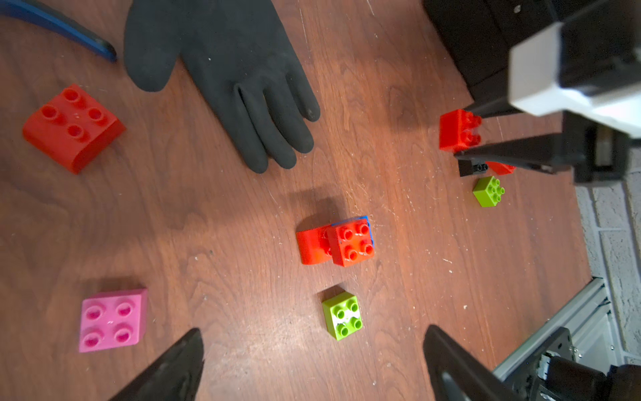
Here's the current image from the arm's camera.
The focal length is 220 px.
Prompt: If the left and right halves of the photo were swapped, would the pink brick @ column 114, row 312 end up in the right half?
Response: yes

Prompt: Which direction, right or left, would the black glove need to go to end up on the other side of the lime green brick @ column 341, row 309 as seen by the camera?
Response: right

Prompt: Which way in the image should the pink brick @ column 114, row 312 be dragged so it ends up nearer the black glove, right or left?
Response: right

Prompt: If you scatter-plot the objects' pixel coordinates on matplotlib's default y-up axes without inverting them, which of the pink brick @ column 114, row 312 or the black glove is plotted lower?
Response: the black glove

